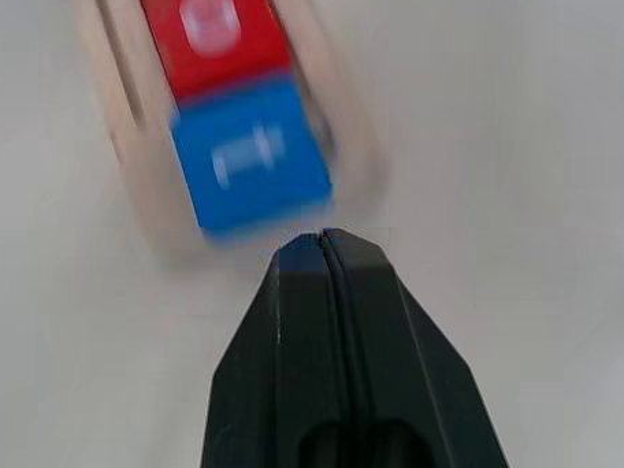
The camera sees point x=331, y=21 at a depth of 14.6 cm.
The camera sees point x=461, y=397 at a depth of 6.4 cm.
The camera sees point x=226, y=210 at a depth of 11.6 cm.
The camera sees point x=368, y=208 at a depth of 13.6 cm.
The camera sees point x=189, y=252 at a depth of 13.1 cm.
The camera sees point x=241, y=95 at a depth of 12.5 cm.
